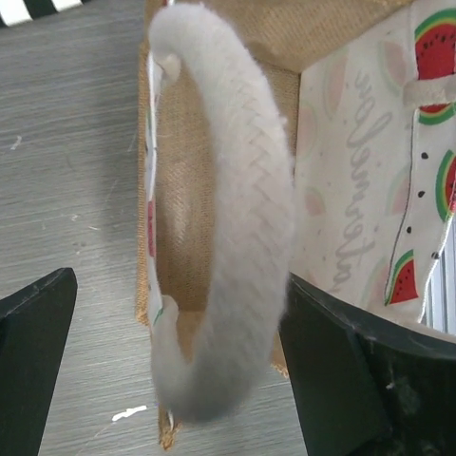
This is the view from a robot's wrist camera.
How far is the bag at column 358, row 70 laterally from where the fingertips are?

Roughly 0.110 meters right for the bag at column 358, row 70.

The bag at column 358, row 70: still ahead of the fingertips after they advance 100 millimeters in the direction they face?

Yes.

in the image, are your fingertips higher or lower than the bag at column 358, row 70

The fingertips are lower in the image.

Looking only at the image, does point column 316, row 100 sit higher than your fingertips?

Yes.

